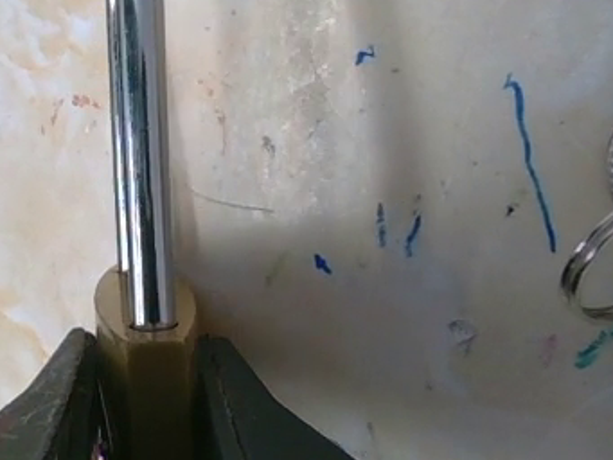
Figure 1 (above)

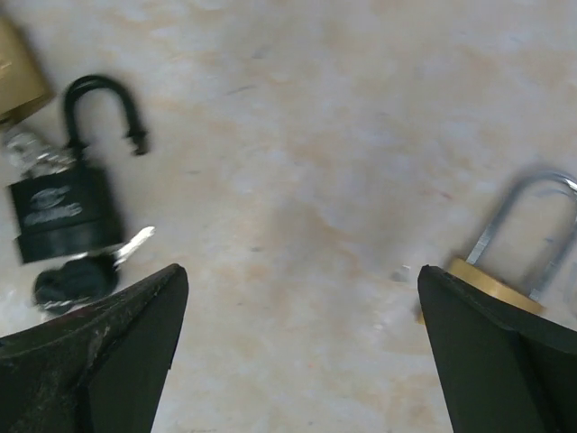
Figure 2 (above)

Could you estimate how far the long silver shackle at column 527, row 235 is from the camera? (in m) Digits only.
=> 0.219
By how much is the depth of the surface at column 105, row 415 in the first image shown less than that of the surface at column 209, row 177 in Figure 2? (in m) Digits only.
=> 0.115
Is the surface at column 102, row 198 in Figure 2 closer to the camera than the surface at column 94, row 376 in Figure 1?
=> No
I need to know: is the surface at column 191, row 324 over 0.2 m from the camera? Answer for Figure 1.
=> No
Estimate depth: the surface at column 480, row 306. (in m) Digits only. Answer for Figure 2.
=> 0.096
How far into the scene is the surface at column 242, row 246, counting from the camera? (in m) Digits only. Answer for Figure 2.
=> 0.243
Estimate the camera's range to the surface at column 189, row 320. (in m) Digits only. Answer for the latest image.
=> 0.253
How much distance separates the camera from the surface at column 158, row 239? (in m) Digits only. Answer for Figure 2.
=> 0.249
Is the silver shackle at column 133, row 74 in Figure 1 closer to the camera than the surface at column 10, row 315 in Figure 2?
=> Yes
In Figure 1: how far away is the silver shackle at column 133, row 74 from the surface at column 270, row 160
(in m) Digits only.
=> 0.030
